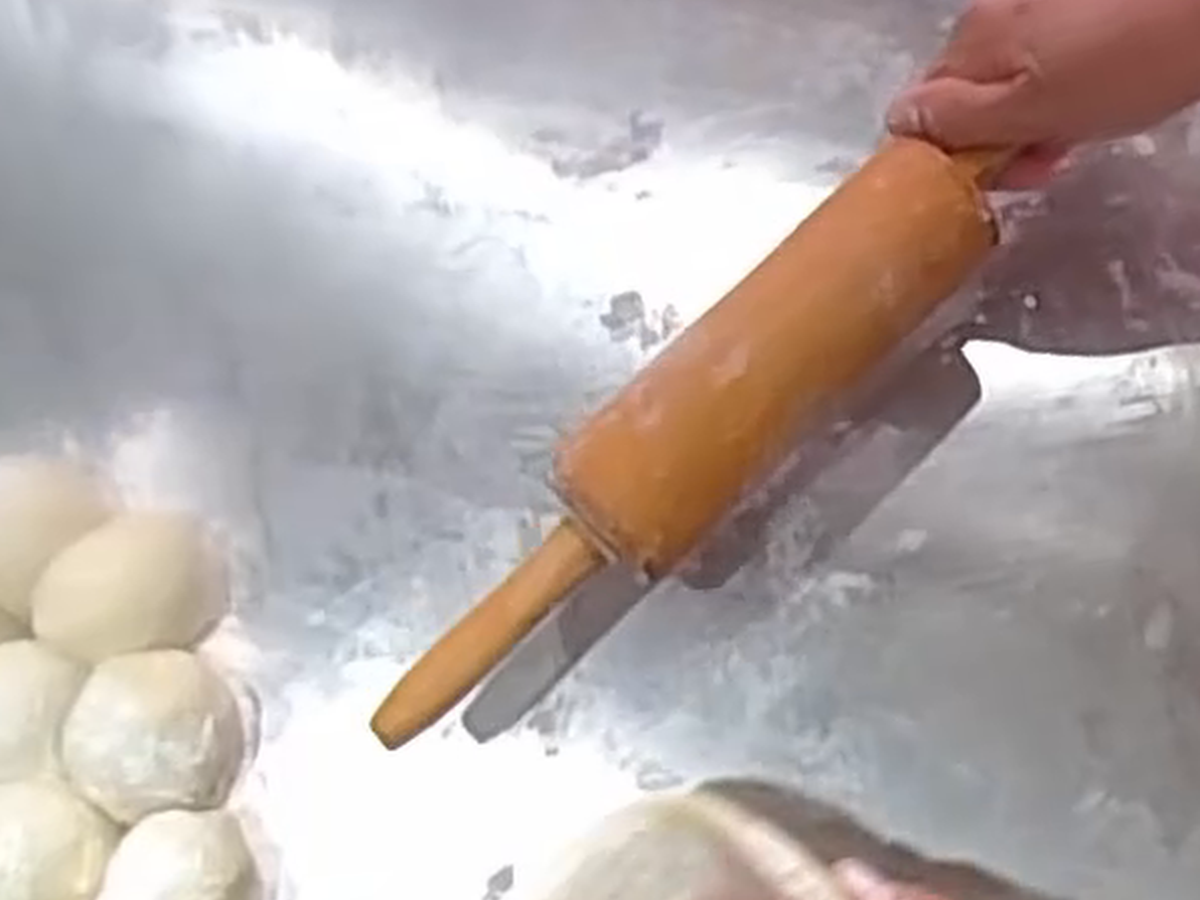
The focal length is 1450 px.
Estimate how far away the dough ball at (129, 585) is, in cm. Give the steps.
Endpoints: (34, 589), (228, 587)
Real span: about 6.9 cm
Apparent span = sqrt((228 - 34)^2 + (589 - 587)^2) = 194 px
Depth = focal length * real span / apparent span = 1450 * 6.9 / 194 = 51.6 cm
